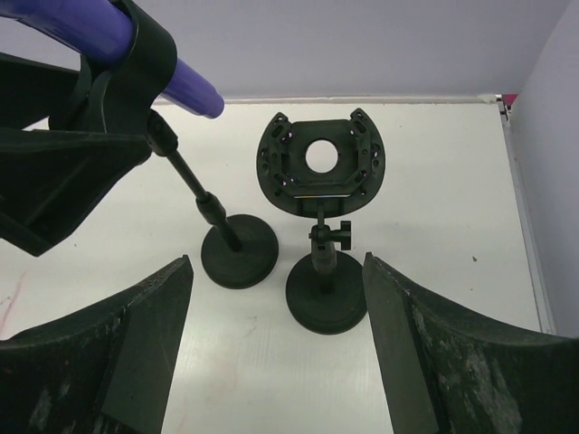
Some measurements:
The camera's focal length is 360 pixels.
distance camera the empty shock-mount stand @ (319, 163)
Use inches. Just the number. 22.0
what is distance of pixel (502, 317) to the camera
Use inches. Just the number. 16.6
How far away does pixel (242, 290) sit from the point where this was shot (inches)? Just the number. 18.9
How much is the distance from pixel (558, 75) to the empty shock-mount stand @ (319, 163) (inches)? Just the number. 13.6
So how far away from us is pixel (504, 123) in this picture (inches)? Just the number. 22.0
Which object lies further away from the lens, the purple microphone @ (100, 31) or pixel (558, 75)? pixel (558, 75)
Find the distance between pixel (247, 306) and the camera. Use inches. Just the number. 18.4
